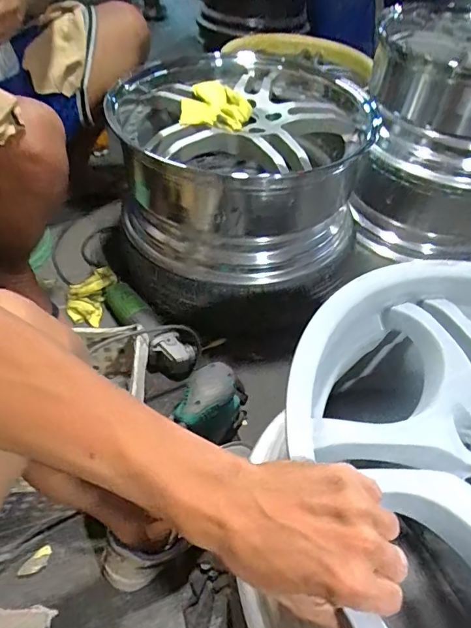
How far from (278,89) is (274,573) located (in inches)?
42.03

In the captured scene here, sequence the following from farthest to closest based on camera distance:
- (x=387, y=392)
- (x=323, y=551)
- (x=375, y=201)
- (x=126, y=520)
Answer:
(x=375, y=201)
(x=387, y=392)
(x=126, y=520)
(x=323, y=551)

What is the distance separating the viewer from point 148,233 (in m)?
0.889

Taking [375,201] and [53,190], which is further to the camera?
[375,201]

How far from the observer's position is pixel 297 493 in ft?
0.902

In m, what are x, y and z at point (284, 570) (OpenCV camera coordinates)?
(0.028, 0.143, 0.257)

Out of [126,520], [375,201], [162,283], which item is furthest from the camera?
[375,201]

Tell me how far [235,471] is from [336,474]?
0.061 metres

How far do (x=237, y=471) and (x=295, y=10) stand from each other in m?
2.119

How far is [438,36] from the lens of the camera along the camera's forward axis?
1.020 meters

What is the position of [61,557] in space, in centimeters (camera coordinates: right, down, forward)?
(-24.8, 34.7, 65.6)

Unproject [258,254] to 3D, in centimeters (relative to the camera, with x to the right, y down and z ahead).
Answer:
(4.3, -10.9, 84.7)

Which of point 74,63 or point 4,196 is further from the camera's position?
point 74,63

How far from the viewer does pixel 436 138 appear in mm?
1040

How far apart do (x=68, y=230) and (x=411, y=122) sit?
34.84 inches

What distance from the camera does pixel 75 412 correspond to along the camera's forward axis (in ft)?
0.858

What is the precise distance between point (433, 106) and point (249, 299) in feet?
1.957

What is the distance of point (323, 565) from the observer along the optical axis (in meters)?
0.253

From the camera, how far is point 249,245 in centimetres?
83.1

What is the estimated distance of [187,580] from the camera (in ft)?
2.112

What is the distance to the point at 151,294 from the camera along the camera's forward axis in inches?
36.57

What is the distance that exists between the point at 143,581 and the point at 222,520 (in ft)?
1.456

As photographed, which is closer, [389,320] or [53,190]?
[389,320]
